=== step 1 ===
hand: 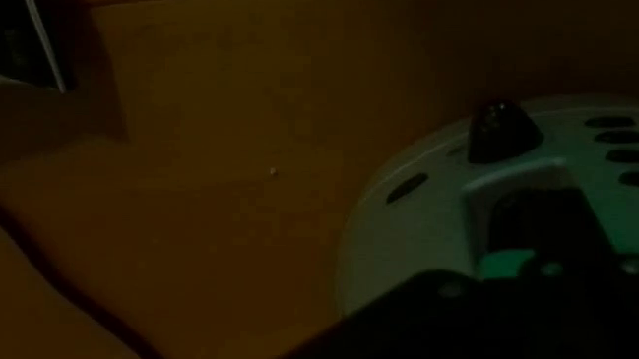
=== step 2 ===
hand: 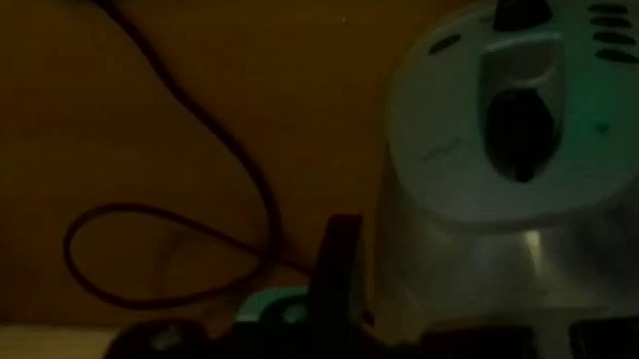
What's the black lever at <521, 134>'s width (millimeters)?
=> 23
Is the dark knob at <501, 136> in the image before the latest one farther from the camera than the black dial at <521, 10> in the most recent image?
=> No
